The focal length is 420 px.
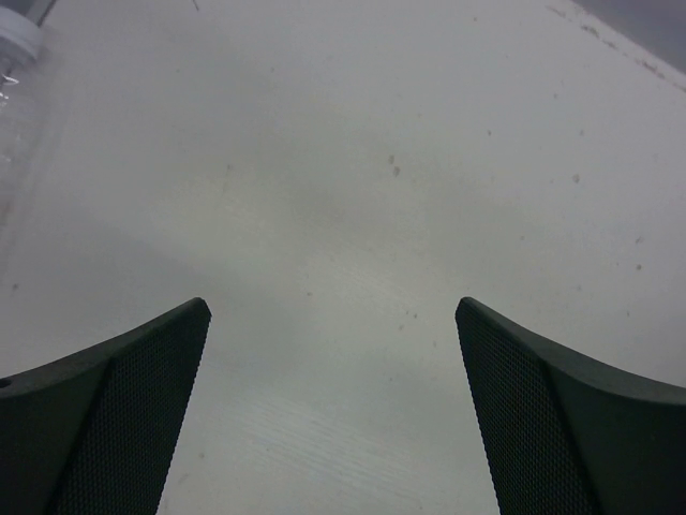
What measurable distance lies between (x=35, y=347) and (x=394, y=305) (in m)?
0.28

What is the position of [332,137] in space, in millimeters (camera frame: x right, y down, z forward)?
(-15, -106, 360)

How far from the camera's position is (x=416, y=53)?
37.8 centimetres

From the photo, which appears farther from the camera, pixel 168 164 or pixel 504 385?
pixel 168 164

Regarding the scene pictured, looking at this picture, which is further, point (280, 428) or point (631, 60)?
point (631, 60)

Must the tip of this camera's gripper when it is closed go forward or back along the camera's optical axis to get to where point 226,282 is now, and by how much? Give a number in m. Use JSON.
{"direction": "forward", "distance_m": 0.190}

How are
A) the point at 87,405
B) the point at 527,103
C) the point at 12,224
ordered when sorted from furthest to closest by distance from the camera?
the point at 527,103 → the point at 12,224 → the point at 87,405

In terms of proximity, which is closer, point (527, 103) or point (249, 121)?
point (249, 121)

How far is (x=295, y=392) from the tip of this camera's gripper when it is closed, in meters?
0.21

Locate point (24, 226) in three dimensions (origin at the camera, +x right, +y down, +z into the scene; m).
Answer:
(-0.248, -0.026, 0.315)

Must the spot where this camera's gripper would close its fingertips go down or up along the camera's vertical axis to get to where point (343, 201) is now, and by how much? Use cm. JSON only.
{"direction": "up", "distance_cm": 7.6}

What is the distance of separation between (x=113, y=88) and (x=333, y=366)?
11.32 inches

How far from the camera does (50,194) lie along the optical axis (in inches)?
12.56

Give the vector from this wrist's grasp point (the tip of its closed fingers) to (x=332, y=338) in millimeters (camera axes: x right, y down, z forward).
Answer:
(-6, 41, 203)

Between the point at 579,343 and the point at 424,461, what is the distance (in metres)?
0.18

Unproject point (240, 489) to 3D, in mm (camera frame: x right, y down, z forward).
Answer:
(-87, 183, 331)

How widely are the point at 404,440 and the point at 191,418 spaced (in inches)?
6.96

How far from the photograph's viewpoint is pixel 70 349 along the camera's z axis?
0.32m

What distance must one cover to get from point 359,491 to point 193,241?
0.814 ft

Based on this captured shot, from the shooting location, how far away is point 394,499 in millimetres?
352

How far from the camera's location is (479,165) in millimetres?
383

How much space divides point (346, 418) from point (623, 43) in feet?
1.49

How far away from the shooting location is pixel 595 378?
2.95 inches

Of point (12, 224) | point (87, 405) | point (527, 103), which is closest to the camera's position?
point (87, 405)

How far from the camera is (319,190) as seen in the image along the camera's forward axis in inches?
14.02

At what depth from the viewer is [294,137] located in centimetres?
35.5

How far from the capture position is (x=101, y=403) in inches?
3.71
